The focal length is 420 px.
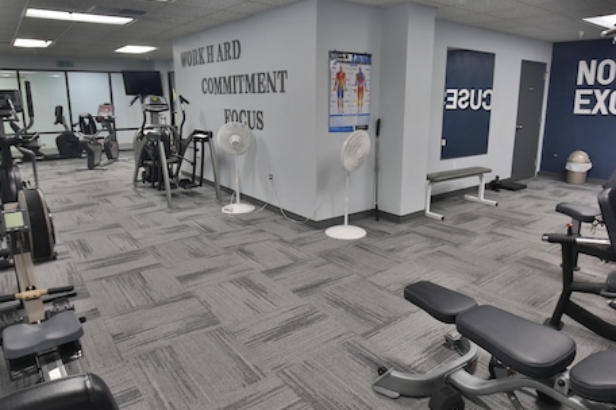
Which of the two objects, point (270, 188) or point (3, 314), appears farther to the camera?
point (270, 188)

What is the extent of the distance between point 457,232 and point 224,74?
3837 mm

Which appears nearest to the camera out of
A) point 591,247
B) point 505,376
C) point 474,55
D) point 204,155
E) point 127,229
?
point 505,376

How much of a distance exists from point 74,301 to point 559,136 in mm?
7830

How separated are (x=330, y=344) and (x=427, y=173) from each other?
3541 millimetres

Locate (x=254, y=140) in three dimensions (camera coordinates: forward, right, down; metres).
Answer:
(5.58, -0.70, -0.86)

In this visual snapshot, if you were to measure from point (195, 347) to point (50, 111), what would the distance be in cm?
1030

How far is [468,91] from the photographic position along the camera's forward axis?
234 inches

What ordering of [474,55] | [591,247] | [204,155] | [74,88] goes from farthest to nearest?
[74,88]
[204,155]
[474,55]
[591,247]

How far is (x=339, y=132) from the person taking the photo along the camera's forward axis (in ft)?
15.4

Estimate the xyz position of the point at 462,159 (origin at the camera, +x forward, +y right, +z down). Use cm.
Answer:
(619, 232, -69)

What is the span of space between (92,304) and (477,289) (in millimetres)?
2901

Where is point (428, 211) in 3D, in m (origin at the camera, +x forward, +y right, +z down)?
(5.25, 1.53, 0.07)

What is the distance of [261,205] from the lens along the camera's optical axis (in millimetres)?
5641

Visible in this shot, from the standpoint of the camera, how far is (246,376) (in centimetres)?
234

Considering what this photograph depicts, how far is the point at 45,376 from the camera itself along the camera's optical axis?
6.75ft

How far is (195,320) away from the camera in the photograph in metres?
2.92

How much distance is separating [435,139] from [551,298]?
306cm

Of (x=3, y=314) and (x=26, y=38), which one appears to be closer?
(x=3, y=314)

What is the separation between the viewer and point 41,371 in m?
2.11

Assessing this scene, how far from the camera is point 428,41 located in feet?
15.2

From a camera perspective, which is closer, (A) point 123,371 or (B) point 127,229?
(A) point 123,371

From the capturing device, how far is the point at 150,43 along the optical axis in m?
7.76
